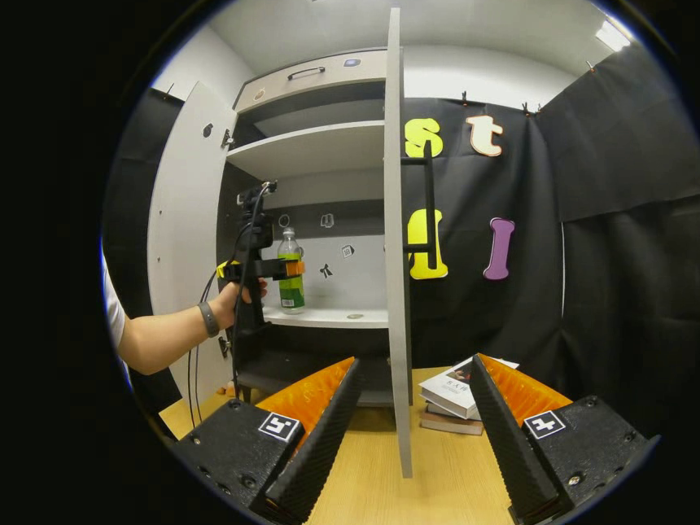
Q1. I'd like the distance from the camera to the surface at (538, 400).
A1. Around 6.6cm.

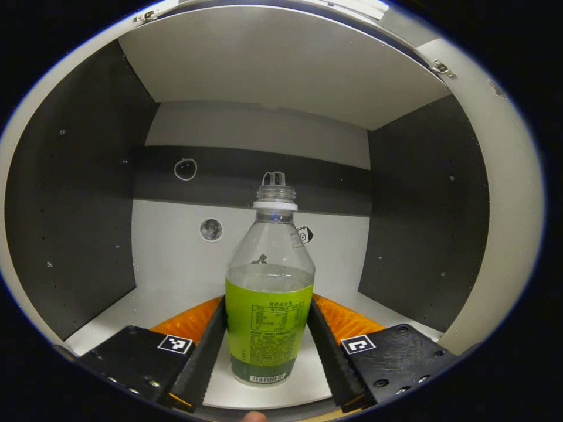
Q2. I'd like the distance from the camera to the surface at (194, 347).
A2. Around 6.2cm.

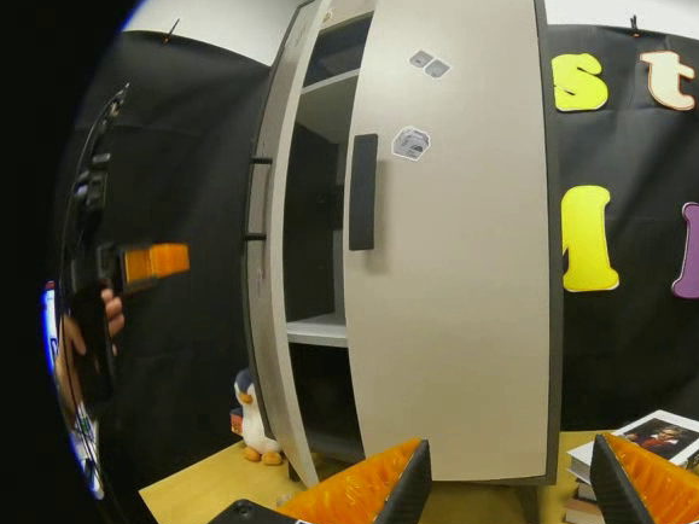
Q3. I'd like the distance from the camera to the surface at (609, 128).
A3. Around 70.0cm.

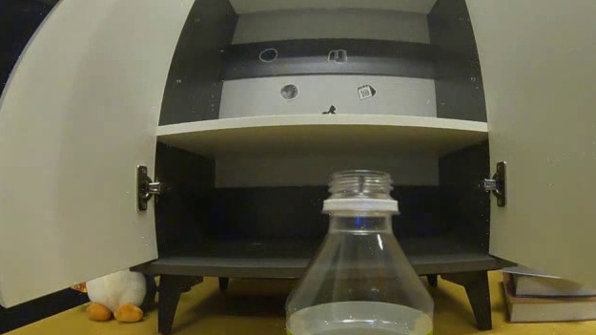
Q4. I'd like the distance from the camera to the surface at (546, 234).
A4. Around 22.7cm.

